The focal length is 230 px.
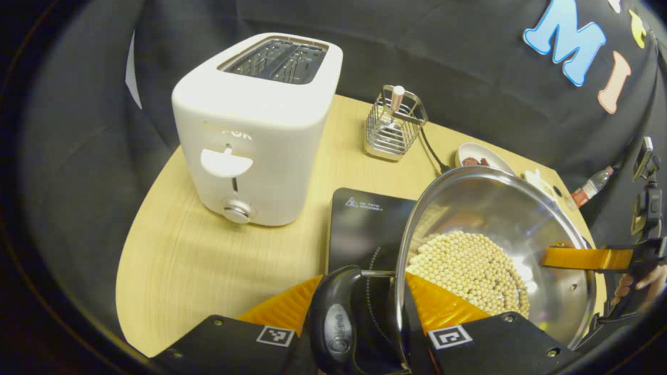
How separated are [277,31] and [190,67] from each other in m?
0.250

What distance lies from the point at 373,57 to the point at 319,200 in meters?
0.382

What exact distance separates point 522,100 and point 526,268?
0.577 meters

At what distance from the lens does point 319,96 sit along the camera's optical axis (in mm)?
151

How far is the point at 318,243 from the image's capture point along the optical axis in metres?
0.263

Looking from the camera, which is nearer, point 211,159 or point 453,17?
point 211,159

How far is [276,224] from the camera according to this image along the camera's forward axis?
25.1cm

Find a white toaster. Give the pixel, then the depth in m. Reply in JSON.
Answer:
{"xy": [257, 123], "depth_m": 0.137}

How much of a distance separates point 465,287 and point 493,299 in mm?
46

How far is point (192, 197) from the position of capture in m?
0.255

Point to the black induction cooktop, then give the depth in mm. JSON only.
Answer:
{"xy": [361, 224], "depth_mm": 233}

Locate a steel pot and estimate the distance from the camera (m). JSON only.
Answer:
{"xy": [502, 217], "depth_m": 0.225}

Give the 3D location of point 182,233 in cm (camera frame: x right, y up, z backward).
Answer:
(-17.8, -6.4, -22.1)

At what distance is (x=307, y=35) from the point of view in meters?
0.385

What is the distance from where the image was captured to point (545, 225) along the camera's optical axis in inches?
7.72

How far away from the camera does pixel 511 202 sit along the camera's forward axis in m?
0.216

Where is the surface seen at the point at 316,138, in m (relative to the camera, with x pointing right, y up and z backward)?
(-0.013, 0.042, -0.170)

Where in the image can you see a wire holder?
(394, 123)

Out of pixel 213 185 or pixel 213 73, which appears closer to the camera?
pixel 213 73

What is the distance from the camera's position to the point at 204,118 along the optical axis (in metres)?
0.134

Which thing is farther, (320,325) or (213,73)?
(213,73)
